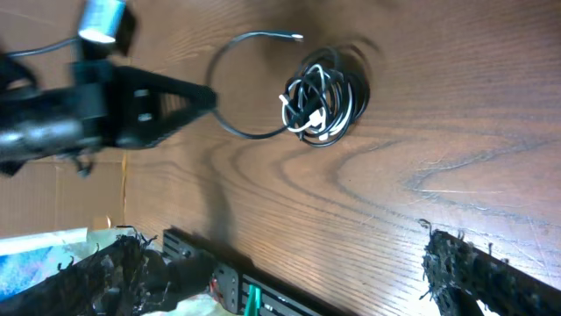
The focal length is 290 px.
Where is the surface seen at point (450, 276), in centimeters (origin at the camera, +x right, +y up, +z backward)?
(5.1, -3.5, -8.3)

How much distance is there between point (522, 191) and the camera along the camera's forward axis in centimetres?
22.1

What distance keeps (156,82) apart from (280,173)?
0.725 ft

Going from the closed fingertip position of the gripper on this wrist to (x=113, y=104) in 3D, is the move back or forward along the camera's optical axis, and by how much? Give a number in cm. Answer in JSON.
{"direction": "forward", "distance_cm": 13.4}

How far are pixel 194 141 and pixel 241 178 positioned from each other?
18.0 centimetres

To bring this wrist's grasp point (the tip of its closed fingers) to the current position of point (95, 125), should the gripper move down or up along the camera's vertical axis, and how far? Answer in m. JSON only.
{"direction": "up", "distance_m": 0.058}

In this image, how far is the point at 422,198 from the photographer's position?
0.900 feet

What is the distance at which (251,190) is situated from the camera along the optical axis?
1.519ft

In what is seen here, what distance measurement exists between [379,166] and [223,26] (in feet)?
1.299

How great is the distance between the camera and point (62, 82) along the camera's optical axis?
2.655 ft

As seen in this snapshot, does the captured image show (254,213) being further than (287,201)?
Yes

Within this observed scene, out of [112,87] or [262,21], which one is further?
[262,21]

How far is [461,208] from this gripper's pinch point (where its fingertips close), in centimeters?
22.7

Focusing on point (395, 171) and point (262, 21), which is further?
point (262, 21)

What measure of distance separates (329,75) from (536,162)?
196 millimetres

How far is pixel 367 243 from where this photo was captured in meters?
0.315

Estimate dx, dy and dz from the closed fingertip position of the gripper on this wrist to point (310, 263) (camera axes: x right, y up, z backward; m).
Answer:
(0.043, -0.106, -0.277)

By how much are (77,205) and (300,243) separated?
2.548 feet

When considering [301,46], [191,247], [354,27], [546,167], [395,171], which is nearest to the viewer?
[546,167]

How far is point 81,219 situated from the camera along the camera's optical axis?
2.782 ft

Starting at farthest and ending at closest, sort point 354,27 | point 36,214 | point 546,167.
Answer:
1. point 36,214
2. point 354,27
3. point 546,167

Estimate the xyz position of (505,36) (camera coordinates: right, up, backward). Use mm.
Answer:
(187, 98, -231)

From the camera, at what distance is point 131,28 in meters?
0.268

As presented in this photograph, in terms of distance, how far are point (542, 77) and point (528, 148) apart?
5.5cm

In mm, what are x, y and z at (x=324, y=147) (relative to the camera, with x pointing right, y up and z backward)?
(59, 11, -360)

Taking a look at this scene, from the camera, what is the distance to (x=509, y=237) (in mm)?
227

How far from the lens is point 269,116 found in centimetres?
43.4
